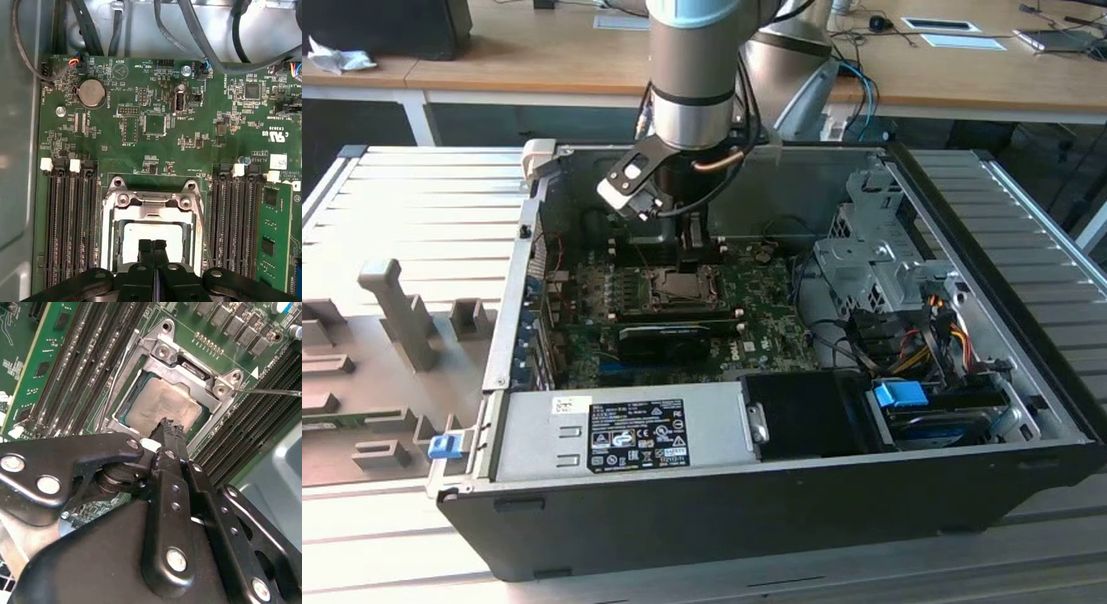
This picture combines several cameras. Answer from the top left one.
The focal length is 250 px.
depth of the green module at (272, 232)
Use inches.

6.8

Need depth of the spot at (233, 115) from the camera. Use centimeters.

19.4

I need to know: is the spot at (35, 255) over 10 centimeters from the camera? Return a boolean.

True

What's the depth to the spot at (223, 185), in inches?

7.4

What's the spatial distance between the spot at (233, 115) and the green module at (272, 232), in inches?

3.5

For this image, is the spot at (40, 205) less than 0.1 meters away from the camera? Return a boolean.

False

